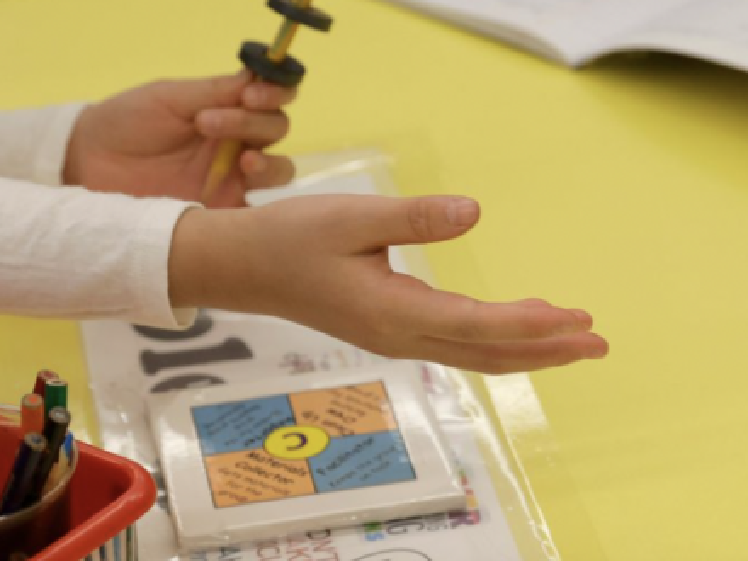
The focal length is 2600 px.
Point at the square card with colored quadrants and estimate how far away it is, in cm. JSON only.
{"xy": [301, 454], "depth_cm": 97.0}
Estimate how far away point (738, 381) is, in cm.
102.7
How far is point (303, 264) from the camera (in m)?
0.93
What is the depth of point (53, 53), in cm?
124.0
